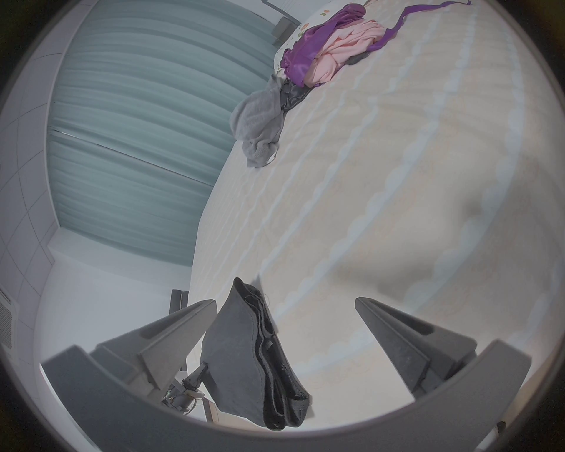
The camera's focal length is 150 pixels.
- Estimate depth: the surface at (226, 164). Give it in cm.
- It's about 109.7 centimetres away.
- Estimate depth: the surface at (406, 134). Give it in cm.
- It's about 10.6 centimetres away.
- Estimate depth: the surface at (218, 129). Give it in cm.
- It's about 123.0 centimetres away.
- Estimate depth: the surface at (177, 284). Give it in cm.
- It's about 203.2 centimetres away.
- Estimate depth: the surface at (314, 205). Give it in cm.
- It's about 18.9 centimetres away.
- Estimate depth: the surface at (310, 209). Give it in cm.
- It's about 19.4 centimetres away.
